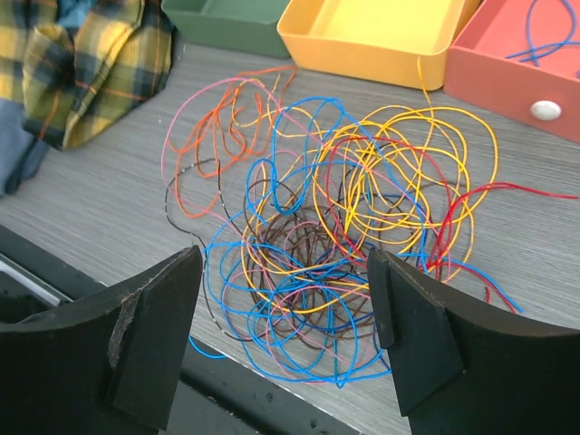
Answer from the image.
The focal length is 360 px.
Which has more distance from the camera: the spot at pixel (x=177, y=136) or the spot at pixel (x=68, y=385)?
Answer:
the spot at pixel (x=177, y=136)
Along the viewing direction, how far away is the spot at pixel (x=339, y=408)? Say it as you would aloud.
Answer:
thirty centimetres
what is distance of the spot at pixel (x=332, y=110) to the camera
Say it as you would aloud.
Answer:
forty centimetres
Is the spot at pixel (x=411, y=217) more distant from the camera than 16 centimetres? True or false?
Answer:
true
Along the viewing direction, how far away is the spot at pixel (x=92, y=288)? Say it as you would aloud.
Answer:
forty-four centimetres
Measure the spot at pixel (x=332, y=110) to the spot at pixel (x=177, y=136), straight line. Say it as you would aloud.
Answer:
twenty centimetres
